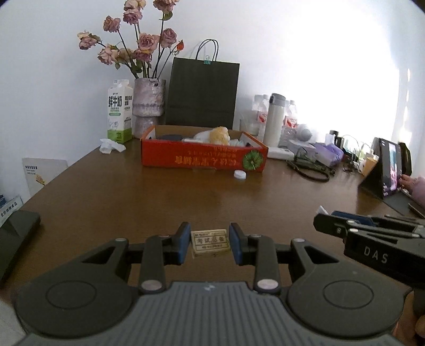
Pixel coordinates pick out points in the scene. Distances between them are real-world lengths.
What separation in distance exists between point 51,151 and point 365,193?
1.43 m

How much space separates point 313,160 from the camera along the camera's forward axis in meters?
0.70

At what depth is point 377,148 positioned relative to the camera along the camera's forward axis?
2.825 feet

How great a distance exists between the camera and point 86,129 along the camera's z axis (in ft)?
2.65

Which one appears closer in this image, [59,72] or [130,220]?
[130,220]

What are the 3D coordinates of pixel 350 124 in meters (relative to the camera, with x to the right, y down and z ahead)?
(0.758, -0.293, 0.856)

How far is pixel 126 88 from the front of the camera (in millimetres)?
610

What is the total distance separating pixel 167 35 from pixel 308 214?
26.17 inches

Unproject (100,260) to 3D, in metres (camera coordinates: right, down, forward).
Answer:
(-0.051, 0.038, 0.076)

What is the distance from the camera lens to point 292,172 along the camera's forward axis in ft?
1.88

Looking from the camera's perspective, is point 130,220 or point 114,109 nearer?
point 130,220

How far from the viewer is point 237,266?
23.3 cm

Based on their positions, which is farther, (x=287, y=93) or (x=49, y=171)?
(x=49, y=171)

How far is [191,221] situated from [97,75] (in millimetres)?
837

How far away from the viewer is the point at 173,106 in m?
0.69

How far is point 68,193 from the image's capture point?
12.89 inches

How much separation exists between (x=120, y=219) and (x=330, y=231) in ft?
0.94
